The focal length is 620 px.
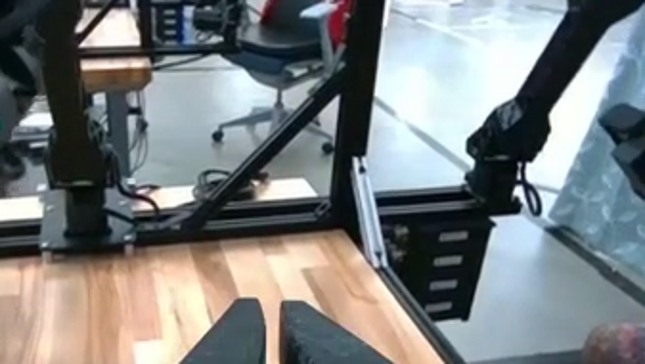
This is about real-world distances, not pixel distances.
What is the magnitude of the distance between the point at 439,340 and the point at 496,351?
1349 mm

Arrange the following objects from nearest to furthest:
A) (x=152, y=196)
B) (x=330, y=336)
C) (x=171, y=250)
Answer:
(x=330, y=336) < (x=171, y=250) < (x=152, y=196)

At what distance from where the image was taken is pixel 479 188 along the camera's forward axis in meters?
1.054

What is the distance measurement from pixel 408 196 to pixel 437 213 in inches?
2.45

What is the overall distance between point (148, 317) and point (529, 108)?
23.86 inches

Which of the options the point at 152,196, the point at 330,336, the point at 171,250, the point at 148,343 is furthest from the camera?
the point at 152,196

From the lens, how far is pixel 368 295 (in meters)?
0.788

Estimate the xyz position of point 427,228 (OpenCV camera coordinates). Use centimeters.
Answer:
(16.0, 7.6, 101.3)

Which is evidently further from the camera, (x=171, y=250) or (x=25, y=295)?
(x=171, y=250)

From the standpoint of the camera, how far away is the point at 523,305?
7.263 ft

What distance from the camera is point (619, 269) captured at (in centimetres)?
250.5

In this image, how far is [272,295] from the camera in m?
0.758

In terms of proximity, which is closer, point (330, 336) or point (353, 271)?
point (330, 336)

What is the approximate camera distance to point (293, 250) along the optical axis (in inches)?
34.19

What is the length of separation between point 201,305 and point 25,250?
0.263 m

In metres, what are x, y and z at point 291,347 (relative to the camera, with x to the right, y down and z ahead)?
(-0.005, 0.024, 0.089)

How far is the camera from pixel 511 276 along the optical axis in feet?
7.801

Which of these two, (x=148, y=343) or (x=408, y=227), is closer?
(x=148, y=343)

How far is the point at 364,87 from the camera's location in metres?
0.859

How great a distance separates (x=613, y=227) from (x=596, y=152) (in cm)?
28.7

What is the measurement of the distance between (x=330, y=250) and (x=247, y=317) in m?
0.791

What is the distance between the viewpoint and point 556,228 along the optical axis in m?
2.757

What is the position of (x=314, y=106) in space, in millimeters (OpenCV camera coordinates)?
(-14, -103, 879)
